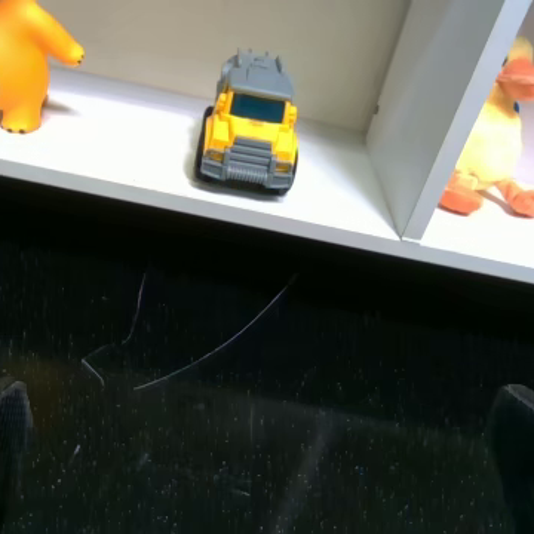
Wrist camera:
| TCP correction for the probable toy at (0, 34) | 15 cm to the left, 7 cm up |
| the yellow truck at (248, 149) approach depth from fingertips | 22 cm |
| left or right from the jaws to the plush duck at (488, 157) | Right |
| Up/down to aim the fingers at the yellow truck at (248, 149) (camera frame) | Up |
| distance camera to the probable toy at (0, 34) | 29 cm |
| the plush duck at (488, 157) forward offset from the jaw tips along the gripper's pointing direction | 29 cm |
